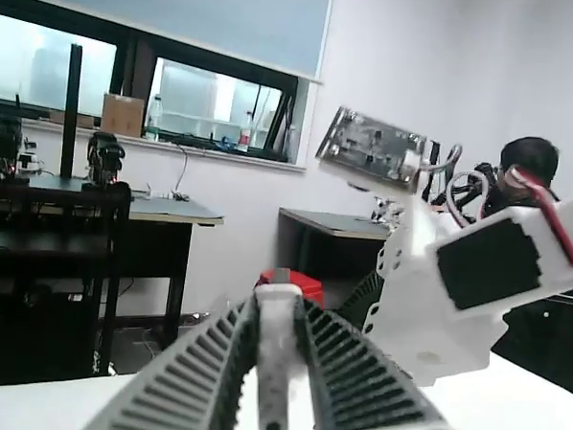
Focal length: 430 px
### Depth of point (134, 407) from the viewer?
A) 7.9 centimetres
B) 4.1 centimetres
A

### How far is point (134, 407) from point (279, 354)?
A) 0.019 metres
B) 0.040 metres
B

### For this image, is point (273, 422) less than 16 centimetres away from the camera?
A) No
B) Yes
B

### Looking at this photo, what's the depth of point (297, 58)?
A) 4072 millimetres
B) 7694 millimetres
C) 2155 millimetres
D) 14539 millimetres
C

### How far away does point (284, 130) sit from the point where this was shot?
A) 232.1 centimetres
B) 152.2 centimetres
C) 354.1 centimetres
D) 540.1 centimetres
A

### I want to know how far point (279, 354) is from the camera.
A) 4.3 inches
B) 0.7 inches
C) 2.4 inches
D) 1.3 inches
A

